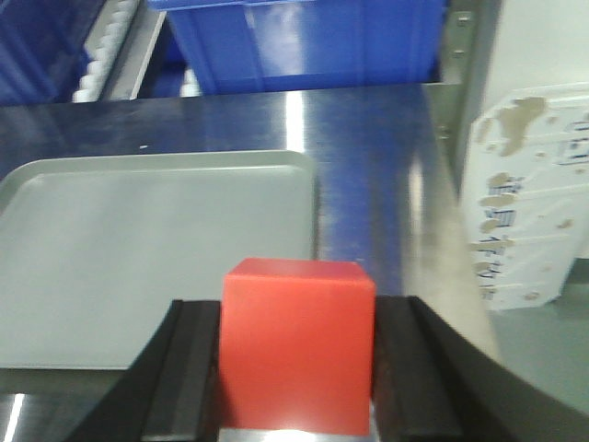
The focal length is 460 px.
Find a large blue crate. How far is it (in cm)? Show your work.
Position in the image: (242, 45)
Edge pixels: (180, 46), (437, 46)
Size in pixels = 437 - 180 = 257 px
Real size ≈ 31.3 cm
Distance = focal length * real size / size in pixels = 460 * 31.3 / 257 = 56.0 cm
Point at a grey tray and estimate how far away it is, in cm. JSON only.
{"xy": [109, 237], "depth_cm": 44.5}
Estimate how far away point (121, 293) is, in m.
0.400
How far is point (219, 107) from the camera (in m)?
0.586
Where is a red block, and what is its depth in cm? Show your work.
Position in the image: (297, 318)
Edge pixels: (220, 342), (372, 349)
Size in pixels = sqrt((372 - 220)^2 + (349 - 342)^2) = 152 px
Real size ≈ 3.2 cm
Distance = focal length * real size / size in pixels = 460 * 3.2 / 152 = 9.7 cm
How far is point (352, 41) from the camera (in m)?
0.552
